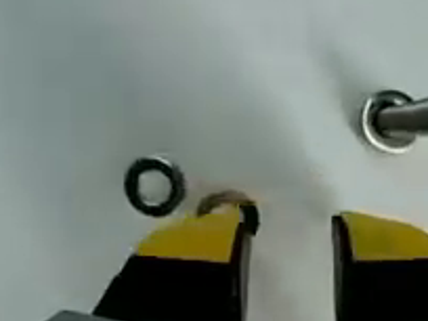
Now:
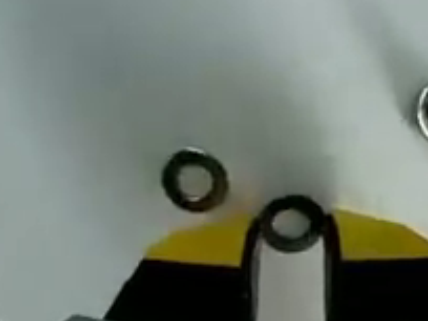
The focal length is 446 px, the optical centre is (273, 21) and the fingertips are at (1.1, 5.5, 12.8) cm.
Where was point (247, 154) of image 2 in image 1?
[202, 161]
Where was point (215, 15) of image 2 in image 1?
[173, 32]
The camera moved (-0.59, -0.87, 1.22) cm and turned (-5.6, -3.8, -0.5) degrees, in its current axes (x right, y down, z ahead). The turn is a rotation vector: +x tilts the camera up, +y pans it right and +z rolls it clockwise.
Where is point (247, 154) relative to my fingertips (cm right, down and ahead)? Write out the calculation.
Match in image 1: (202, 161)
Lens distortion: small
Without the rotation = (202, 161) rotated by (5.6, 3.8, 0.5) degrees = (232, 113)
Disparity in y = 113 - 154 = -41 px
Pixels from centre = 113 - 21 = 92 px
Depth = (focal length · move down - pixels from centre · move ahead) / disparity = (446 · (-0.87) - 92 · 1.22) / (-41) = (-388.02 - 112.24) / (-41) = -500.26 / (-41) = 12.2 cm
Right of the camera = (x - centre x) · depth / focal length = (247 - 273) · 12.2 / 446 = -0.7 cm
Down from the camera = (y - centre y) · depth / focal length = (154 - 21) · 12.2 / 446 = 3.6 cm
Offset = (right, down, depth) - fingertips = (-0.7, 3.6, 12.2) - (1.1, 5.5, 12.8) = (-1.8, -1.9, -0.6) cm
Would the fingertips close on that exact spot? maybe
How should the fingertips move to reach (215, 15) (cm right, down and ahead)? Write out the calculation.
Match in image 1: (173, 32)
Lens distortion: small
Without the rotation = (173, 32) rotated by (5.6, 3.8, 0.5) degrees = (204, -12)
Disparity in y = -12 - 15 = -27 px
Pixels from centre = -12 - 21 = -33 px
Depth = (focal length · move down - pixels from centre · move ahead) / disparity = (446 · (-0.87) - (-33) · 1.22) / (-27) = (-388.02 - (-40.26)) / (-27) = -347.76 / (-27) = 12.9 cm
Right of the camera = (x - centre x) · depth / focal length = (215 - 273) · 12.9 / 446 = -1.7 cm
Down from the camera = (y - centre y) · depth / focal length = (15 - 21) · 12.9 / 446 = -0.2 cm
Offset = (right, down, depth) - fingertips = (-1.7, -0.2, 12.9) - (1.1, 5.5, 12.8) = (-2.8, -5.7, 0.1) cm
Would the fingertips close on that exact spot? no
